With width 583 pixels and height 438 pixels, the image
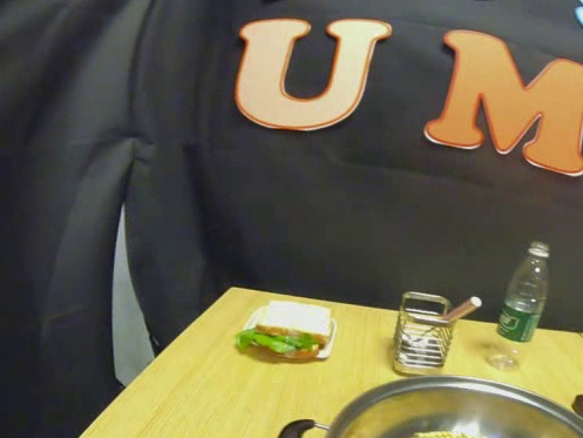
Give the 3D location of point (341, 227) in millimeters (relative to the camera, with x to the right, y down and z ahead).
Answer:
(111, 20, 825)

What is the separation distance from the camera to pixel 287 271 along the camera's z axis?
88.2cm

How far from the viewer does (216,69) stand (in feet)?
2.801

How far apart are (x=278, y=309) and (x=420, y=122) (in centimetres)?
51.2

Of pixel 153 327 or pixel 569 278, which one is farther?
pixel 153 327

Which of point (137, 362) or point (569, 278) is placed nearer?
point (569, 278)

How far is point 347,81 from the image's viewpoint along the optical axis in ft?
2.509

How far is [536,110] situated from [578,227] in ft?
1.061

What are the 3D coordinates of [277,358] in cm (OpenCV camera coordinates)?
(-2.6, 22.1, 49.9)

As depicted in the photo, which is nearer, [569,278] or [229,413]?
[229,413]

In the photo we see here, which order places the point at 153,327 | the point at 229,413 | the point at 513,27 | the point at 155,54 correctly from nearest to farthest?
1. the point at 229,413
2. the point at 513,27
3. the point at 155,54
4. the point at 153,327

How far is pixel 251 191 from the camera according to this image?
2.857 ft

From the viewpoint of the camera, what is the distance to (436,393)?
31.0 cm

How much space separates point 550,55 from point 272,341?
0.869m

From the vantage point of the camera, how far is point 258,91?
32.49 inches

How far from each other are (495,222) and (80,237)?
0.920 metres

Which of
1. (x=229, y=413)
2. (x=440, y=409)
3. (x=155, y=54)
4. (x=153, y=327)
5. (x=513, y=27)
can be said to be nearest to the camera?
(x=440, y=409)

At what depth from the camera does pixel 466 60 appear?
0.682 m

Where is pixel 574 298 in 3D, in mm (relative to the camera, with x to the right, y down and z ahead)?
(680, 192, 701)

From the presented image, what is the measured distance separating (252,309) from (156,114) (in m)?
0.590

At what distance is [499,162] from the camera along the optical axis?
706mm

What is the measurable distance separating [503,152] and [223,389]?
72.6 centimetres

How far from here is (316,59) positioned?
77.8 centimetres
